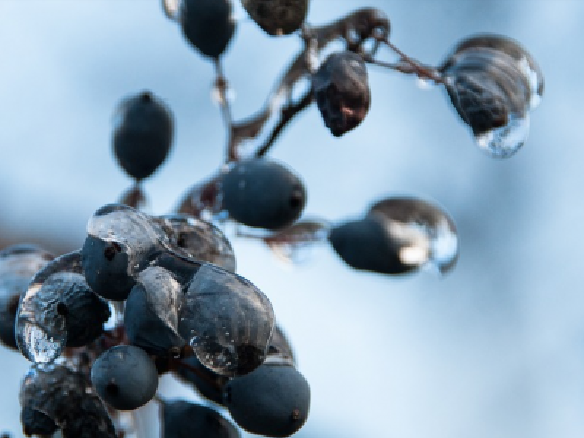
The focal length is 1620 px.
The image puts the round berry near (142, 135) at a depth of 6.9 inches.
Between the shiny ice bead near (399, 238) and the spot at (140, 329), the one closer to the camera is the spot at (140, 329).
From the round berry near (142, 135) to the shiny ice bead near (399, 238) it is 1.2 inches.
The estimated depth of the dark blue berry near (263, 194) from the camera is 6.3 inches.
